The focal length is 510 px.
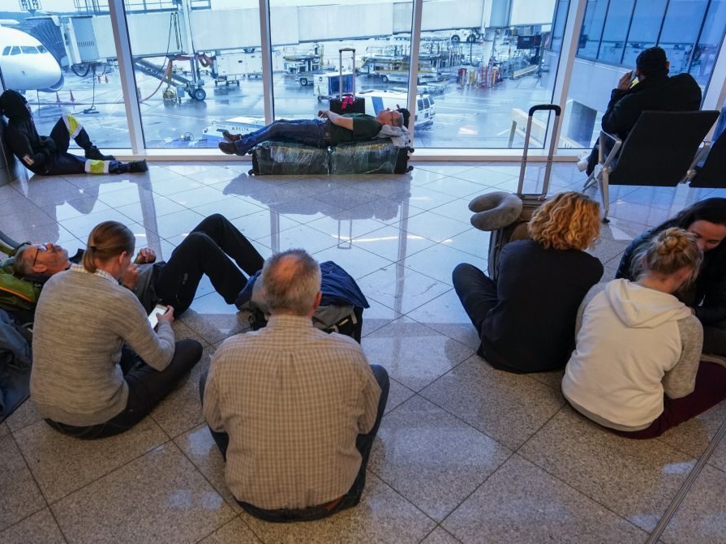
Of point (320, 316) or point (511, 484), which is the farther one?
point (320, 316)

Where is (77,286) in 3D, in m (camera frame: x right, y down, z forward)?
(-0.96, 0.05, 1.67)

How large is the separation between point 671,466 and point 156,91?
6.14 meters

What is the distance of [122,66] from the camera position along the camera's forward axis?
5513 mm

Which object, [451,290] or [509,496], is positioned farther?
[451,290]

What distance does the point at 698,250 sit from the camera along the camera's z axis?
1.87 metres

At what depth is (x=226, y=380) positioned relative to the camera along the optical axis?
4.46 feet

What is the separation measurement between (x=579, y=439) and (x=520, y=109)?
518 cm

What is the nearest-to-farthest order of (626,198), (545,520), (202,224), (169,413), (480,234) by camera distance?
(545,520)
(169,413)
(202,224)
(480,234)
(626,198)

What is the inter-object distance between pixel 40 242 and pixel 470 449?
11.3 ft

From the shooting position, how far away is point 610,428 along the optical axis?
6.68ft

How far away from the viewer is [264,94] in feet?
19.2

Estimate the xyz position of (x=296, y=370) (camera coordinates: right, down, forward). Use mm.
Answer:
(-173, 256, 1300)

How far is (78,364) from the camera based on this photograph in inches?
67.5

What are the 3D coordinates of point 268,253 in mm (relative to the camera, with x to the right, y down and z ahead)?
(-668, -132, 3552)

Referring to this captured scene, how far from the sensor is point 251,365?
1.31 metres

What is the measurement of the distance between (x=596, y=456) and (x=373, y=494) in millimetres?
874

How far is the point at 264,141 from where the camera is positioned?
5.43m

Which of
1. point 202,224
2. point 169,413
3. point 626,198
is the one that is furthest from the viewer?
point 626,198

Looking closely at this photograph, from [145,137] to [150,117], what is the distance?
0.79 feet

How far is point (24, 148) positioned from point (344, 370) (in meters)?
5.22

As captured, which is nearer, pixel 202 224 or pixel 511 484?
pixel 511 484

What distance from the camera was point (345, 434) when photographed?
1462mm
